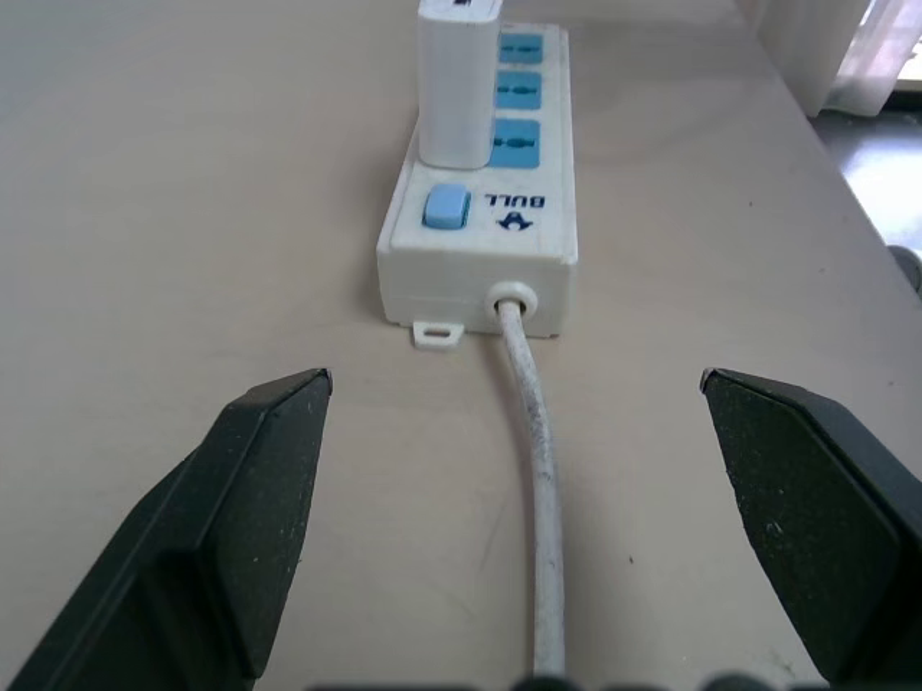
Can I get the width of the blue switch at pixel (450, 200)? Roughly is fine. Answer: 12 millimetres.
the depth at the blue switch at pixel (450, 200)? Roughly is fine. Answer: 163 millimetres.
